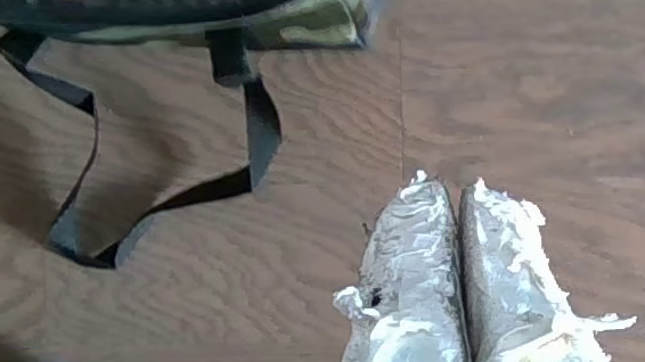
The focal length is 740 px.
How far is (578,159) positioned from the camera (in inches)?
22.18

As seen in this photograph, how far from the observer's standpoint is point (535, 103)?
0.571 m

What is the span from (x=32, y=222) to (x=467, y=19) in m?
0.393

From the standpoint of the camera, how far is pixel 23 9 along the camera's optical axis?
0.473m

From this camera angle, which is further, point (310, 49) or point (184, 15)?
point (310, 49)

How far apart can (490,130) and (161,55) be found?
272 mm

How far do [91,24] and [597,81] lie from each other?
36.4 centimetres

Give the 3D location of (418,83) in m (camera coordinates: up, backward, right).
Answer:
(0.075, -0.587, 0.077)

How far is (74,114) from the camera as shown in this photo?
0.631 metres

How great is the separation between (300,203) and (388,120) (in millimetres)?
97

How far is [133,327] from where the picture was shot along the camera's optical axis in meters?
0.619

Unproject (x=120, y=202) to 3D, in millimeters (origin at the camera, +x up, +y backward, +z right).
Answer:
(-19, -623, -165)

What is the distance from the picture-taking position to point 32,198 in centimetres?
63.5

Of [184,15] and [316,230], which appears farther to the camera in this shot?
[316,230]

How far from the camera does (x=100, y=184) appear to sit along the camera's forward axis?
24.65 inches

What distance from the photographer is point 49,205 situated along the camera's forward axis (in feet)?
2.078

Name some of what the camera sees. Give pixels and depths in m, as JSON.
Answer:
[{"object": "soft rectangular camouflage fabric bag", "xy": [331, 9], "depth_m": 0.470}]
